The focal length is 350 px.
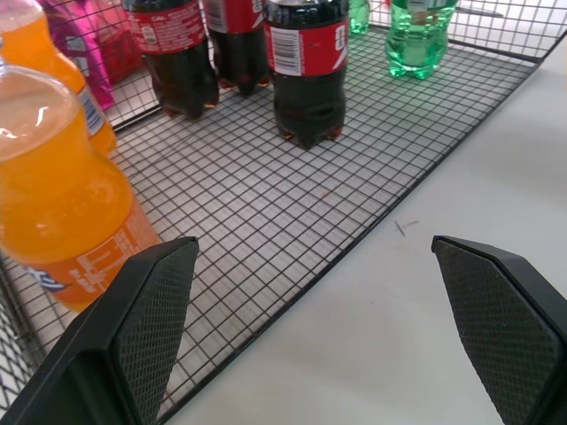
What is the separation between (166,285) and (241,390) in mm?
119

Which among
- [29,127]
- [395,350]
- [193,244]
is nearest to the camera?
[193,244]

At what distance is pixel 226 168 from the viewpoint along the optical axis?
0.288 meters

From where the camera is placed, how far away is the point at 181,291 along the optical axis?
0.090m

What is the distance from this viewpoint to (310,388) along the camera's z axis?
171mm

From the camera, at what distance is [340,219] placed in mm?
241

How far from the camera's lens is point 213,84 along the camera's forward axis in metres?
0.321

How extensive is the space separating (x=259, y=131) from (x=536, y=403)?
28.7 centimetres

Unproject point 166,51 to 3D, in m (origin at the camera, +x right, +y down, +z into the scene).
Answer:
(-0.092, -0.131, 0.276)

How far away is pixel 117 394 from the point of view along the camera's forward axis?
0.060 m

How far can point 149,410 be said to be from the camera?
69 mm

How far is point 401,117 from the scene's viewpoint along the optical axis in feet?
1.034

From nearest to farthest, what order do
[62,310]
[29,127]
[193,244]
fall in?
1. [193,244]
2. [29,127]
3. [62,310]

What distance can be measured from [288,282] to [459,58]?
334mm

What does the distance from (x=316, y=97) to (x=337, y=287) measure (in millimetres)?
138

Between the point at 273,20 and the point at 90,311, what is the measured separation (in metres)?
0.219

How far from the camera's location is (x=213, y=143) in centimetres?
31.2

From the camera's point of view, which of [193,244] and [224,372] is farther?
[224,372]

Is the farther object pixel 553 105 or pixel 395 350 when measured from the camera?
pixel 553 105

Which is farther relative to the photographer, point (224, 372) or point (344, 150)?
point (344, 150)

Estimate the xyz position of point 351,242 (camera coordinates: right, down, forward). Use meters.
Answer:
(0.045, 0.018, 0.226)

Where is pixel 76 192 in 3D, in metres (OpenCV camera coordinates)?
(-0.085, -0.009, 0.144)

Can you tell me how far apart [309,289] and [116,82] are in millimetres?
329
